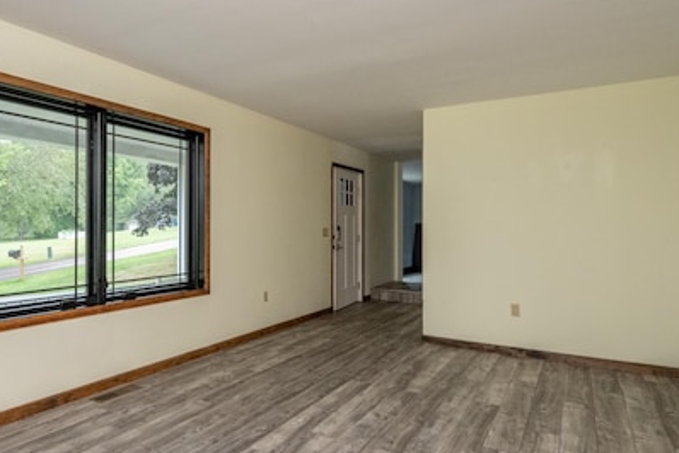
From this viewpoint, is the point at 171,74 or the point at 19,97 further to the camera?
the point at 171,74

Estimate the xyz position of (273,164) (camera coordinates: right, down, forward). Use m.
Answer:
(-0.75, -0.69, 5.12)

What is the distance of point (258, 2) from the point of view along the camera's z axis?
8.03 ft

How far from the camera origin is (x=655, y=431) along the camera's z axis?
2709mm

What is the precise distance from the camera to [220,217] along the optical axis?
4352 millimetres

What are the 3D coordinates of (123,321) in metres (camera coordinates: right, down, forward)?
(-1.64, 0.72, 3.37)

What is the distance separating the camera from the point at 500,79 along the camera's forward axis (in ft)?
12.5

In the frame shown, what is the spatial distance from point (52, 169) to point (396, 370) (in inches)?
117

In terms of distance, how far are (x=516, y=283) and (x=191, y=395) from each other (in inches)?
120

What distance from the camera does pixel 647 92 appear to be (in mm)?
3890

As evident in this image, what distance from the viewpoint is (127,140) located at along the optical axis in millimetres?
3531

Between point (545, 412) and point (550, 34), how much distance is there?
2.38 m

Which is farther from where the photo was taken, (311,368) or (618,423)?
(311,368)

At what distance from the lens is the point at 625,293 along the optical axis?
3950 millimetres

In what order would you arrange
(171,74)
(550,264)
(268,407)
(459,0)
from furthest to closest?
(550,264), (171,74), (268,407), (459,0)

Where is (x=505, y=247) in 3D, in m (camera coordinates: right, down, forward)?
(1.57, 0.21, 4.44)

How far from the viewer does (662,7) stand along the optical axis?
2594 mm

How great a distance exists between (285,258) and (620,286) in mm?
3294

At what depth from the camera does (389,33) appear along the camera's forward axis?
287 centimetres

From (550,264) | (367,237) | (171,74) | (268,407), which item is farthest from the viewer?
(367,237)

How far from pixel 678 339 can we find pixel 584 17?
2.69 metres

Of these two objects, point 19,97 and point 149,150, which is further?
point 149,150

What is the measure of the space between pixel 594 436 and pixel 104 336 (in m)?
3.23
